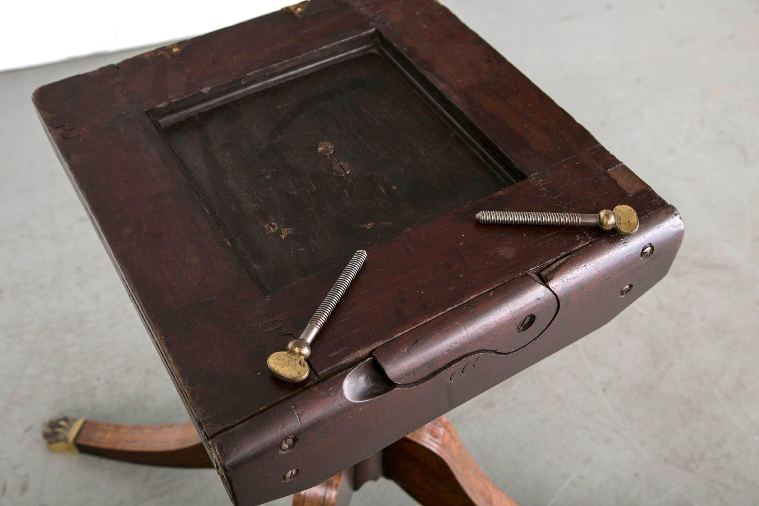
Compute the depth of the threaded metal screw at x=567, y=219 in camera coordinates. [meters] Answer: 0.651 m
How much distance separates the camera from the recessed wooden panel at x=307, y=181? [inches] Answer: 27.7 in
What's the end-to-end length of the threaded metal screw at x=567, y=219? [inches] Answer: 3.9 in
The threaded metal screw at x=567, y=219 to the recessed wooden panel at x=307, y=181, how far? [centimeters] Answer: 17.1 cm
